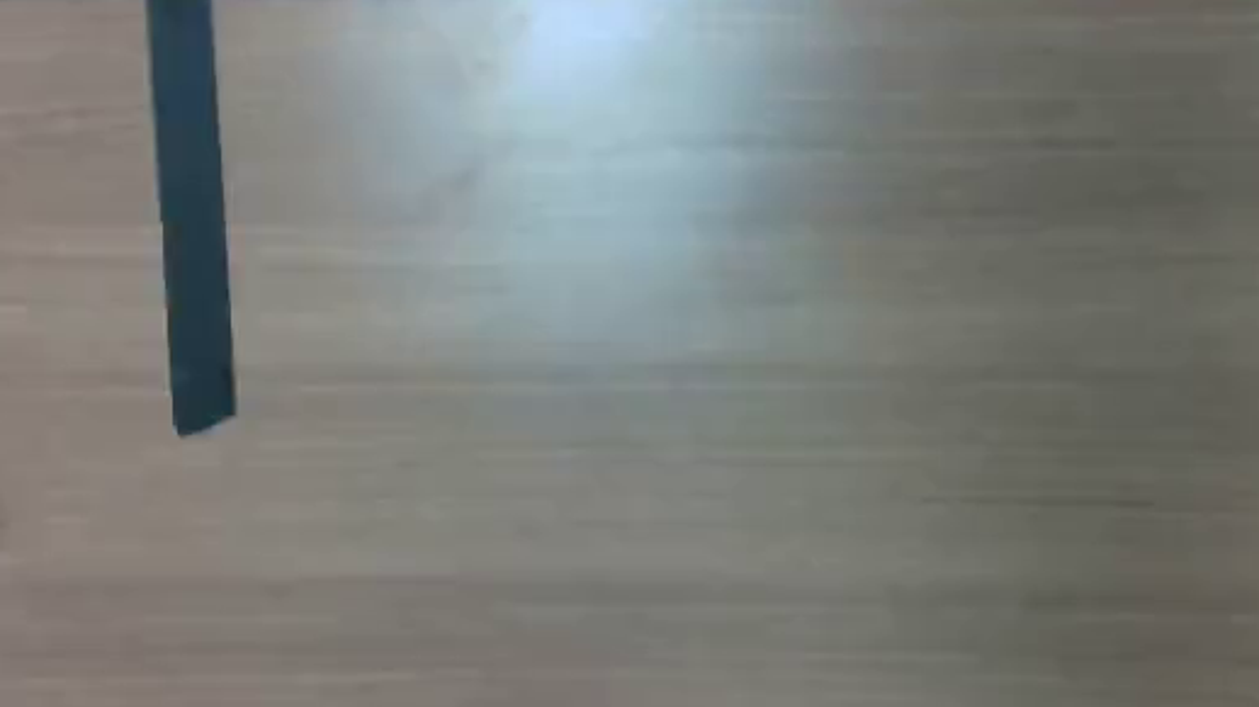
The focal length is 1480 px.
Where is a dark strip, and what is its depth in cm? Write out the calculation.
Position in the image: (193, 210)
Edge pixels: (158, 213), (223, 208)
Apparent span = sqrt((223 - 158)^2 + (213 - 208)^2) = 65 px
Physical span: about 2.4 cm
Distance = focal length * physical span / apparent span = 1480 * 2.4 / 65 = 54.6 cm
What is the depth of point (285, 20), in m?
0.524
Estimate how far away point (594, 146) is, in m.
0.521
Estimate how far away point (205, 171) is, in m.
0.532
